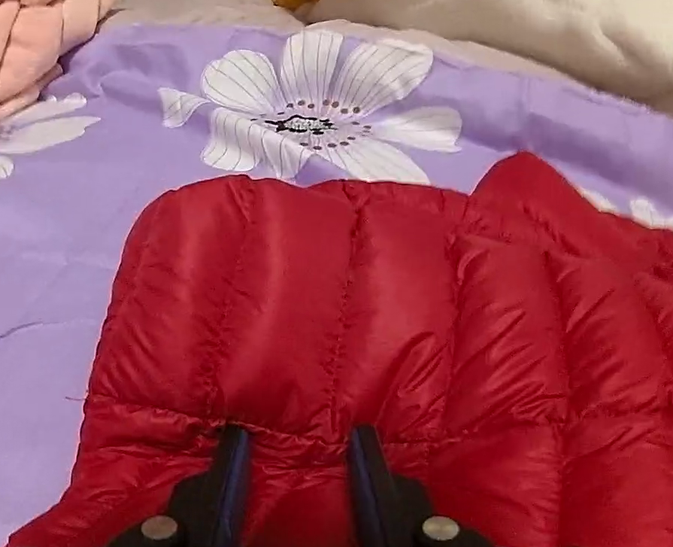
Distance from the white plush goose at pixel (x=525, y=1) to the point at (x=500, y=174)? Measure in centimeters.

26.1 centimetres

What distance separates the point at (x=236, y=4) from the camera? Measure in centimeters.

53.8 centimetres

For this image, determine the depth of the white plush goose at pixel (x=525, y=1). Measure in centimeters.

34.8 centimetres

